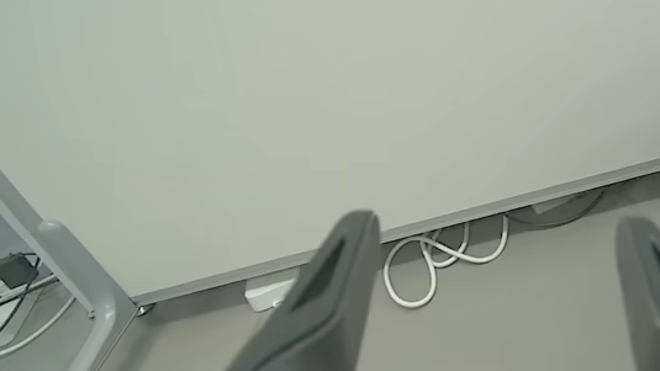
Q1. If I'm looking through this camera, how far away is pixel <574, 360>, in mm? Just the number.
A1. 637

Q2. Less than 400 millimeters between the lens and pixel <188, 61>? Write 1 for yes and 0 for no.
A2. 0

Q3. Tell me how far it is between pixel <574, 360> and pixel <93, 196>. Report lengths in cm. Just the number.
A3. 69.3

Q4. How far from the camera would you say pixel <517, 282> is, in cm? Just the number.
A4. 78.3

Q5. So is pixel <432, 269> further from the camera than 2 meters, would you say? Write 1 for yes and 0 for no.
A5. 0

